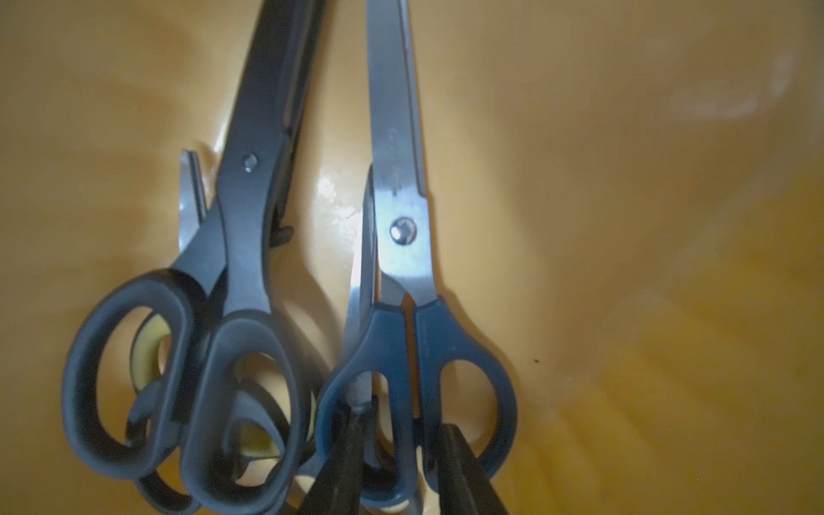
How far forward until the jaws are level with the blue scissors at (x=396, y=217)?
3 centimetres
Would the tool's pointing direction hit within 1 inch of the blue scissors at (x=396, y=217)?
No
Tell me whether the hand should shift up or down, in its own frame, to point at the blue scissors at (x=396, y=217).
Up
